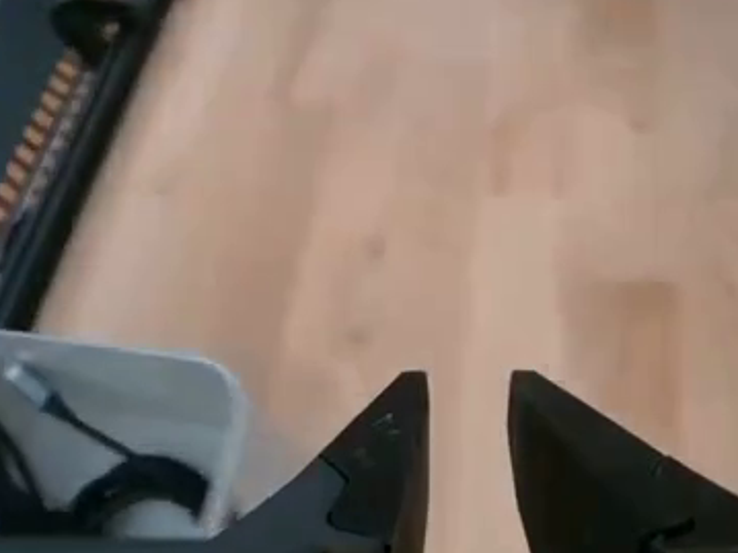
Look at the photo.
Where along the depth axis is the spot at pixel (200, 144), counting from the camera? 0.430m.
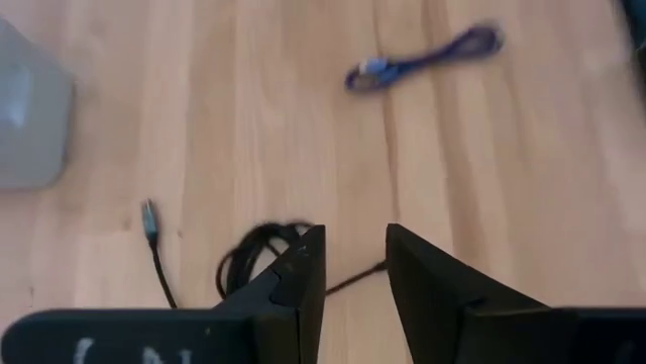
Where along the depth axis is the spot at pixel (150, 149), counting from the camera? 0.311m.
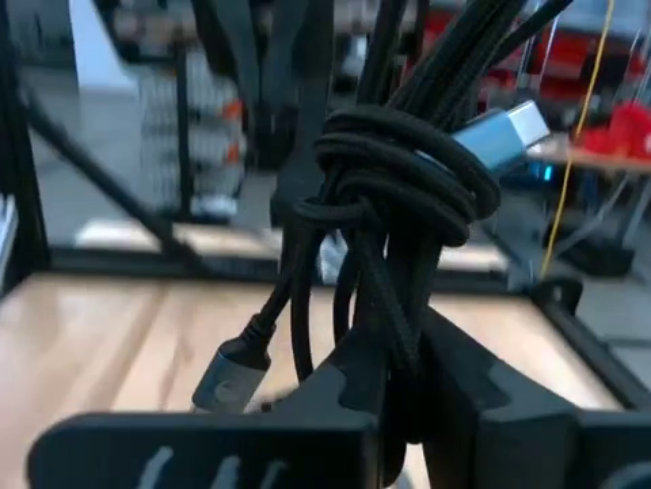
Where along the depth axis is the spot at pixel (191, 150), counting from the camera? 2.561m.
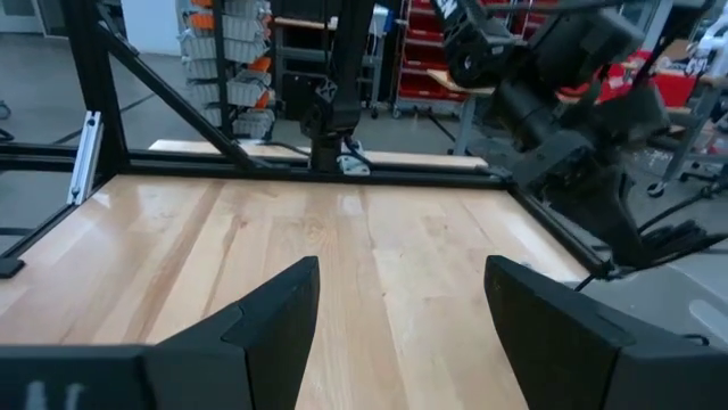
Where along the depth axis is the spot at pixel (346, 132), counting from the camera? 0.654m.
